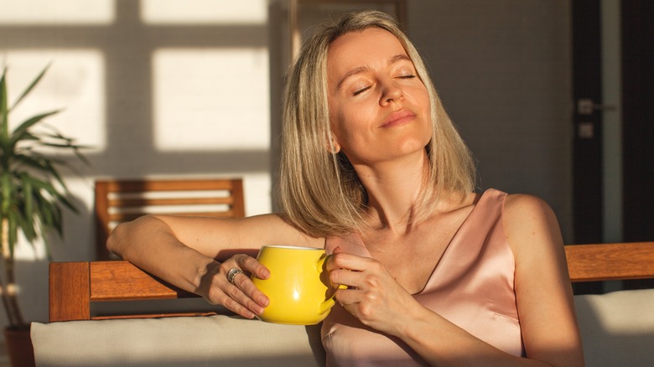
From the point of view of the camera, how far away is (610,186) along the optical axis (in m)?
4.30

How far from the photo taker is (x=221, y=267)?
50.4 inches

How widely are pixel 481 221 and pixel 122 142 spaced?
3.19 m

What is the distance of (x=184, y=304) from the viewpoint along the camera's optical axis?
12.0ft

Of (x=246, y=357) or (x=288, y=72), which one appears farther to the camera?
(x=288, y=72)

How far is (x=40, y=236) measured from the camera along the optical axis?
4129mm

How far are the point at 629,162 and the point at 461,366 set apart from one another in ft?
10.5

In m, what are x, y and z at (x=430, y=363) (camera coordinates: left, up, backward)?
(-0.16, -0.28, -1.23)

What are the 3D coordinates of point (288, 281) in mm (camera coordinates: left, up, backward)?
(53, -135, -1096)

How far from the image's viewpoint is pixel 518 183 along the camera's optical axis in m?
4.67

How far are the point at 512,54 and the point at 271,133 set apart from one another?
150 centimetres

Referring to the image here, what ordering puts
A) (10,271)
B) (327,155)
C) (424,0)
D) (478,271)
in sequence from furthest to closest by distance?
(424,0), (10,271), (327,155), (478,271)

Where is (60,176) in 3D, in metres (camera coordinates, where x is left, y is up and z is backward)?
(1.42, 0.04, -4.22)

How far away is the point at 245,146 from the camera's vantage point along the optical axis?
4371 millimetres

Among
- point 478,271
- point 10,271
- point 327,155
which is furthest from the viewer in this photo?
point 10,271

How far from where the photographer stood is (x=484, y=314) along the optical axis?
1315mm

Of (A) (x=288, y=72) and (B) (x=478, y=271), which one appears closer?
(B) (x=478, y=271)

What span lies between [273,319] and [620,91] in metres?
3.49

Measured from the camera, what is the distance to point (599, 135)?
4359 mm

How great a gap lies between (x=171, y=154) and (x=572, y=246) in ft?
10.4

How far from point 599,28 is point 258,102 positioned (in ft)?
6.30

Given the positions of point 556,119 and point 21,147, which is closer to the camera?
point 21,147

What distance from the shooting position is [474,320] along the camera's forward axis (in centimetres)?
131
